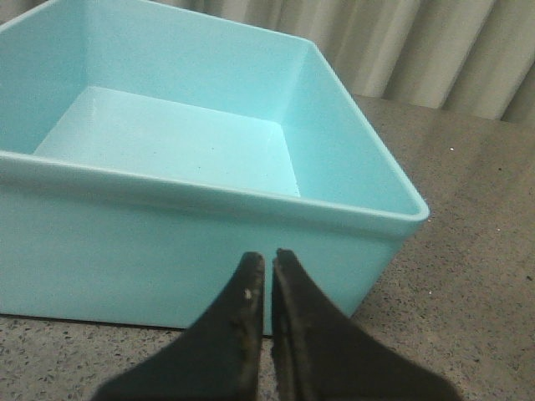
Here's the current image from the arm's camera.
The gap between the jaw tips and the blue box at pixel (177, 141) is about 0.299m.
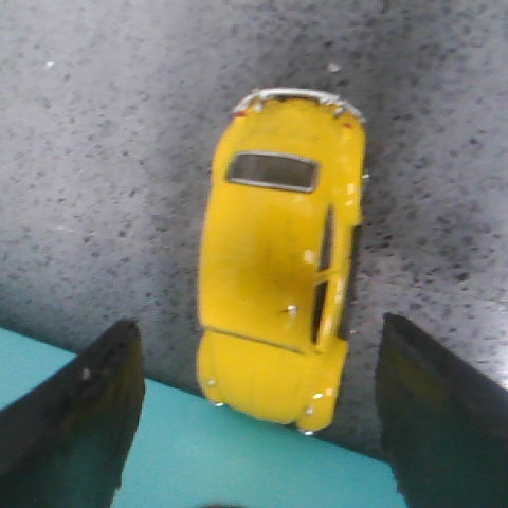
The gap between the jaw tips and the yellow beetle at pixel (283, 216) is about 0.041m.
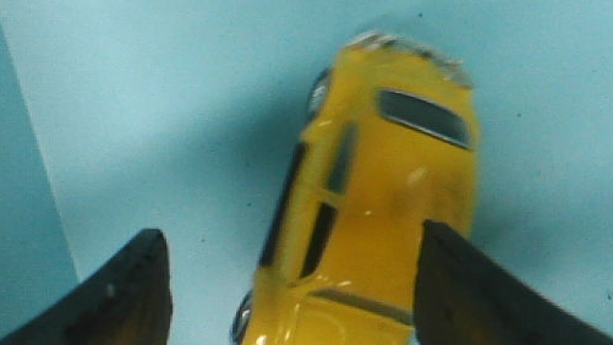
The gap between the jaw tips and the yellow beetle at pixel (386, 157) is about 0.049m.
